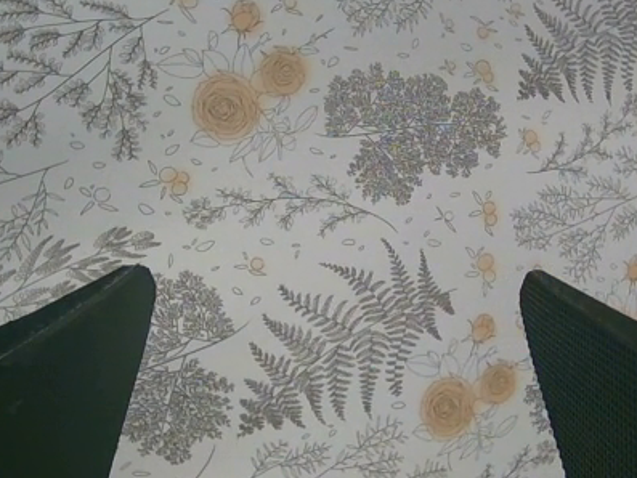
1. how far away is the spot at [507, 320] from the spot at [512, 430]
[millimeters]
76
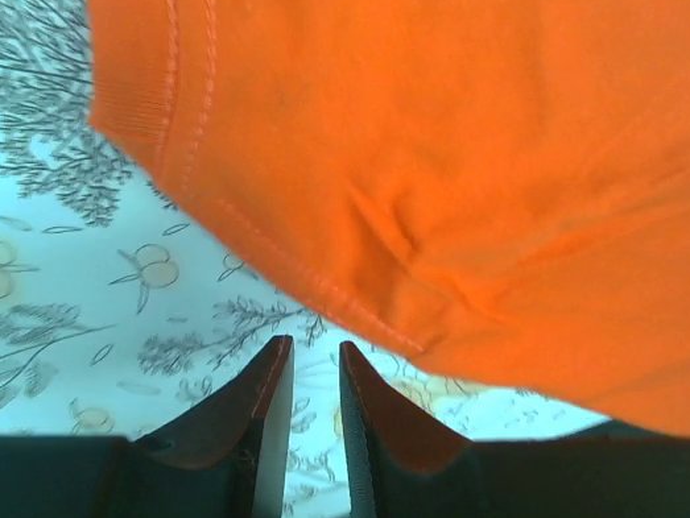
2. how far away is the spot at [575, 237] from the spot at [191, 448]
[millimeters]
143
